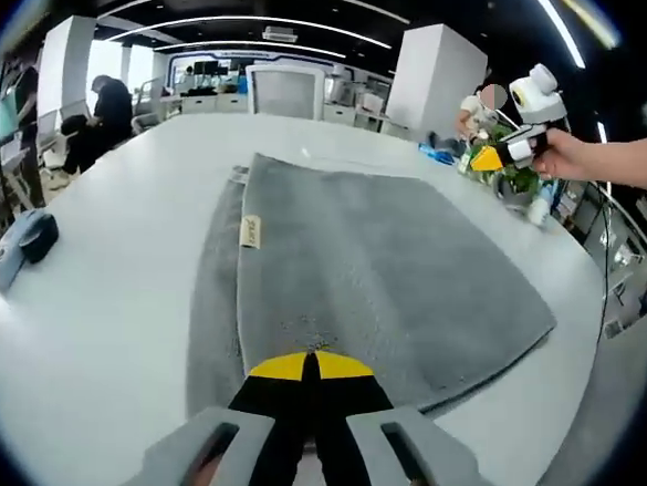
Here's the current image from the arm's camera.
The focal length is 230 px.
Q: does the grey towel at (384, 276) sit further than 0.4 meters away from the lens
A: No
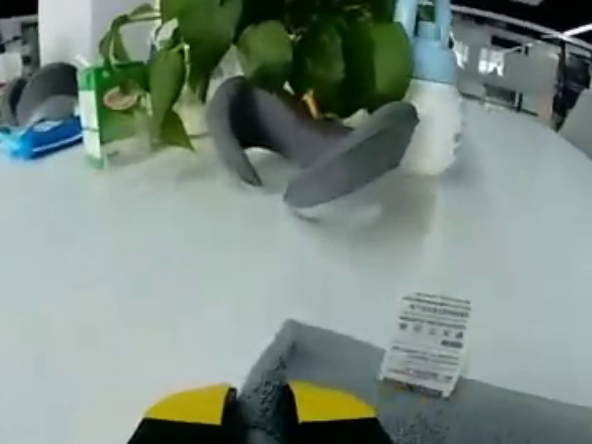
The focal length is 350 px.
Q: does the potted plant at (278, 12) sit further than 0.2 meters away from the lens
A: Yes
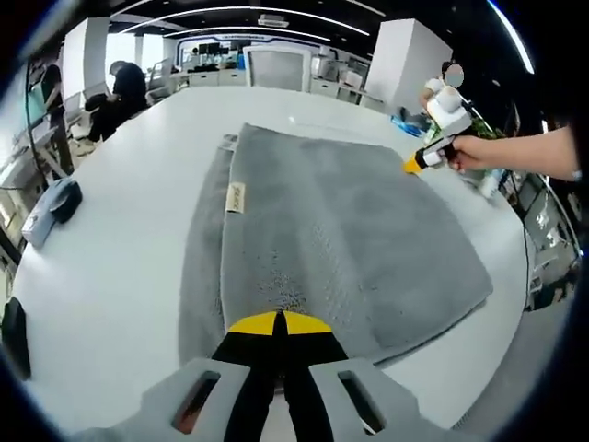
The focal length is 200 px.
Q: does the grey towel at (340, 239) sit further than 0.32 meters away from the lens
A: No
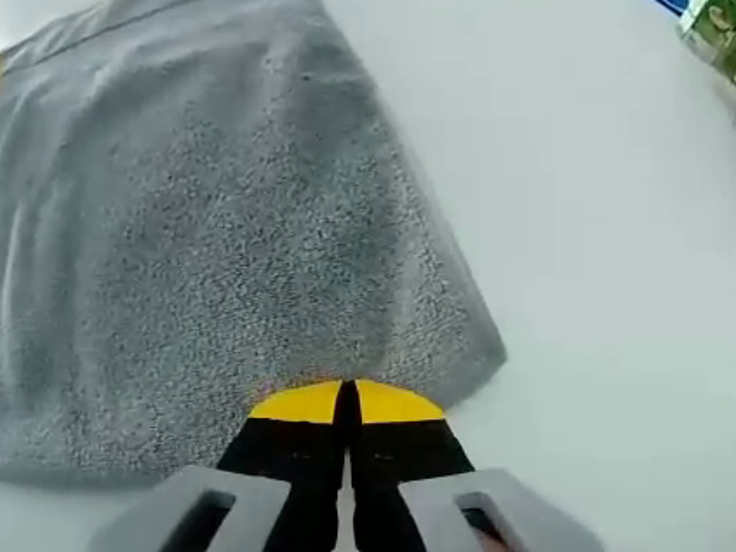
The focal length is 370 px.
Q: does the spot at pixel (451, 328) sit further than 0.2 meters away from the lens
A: No
